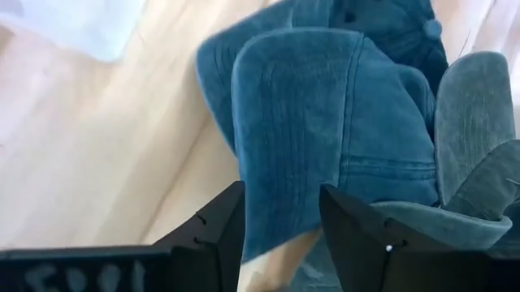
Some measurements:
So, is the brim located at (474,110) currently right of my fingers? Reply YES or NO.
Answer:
YES.
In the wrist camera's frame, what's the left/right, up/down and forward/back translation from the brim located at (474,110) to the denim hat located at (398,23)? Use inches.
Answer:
Left: 2.0 inches; up: 3.1 inches; forward: 0.7 inches.
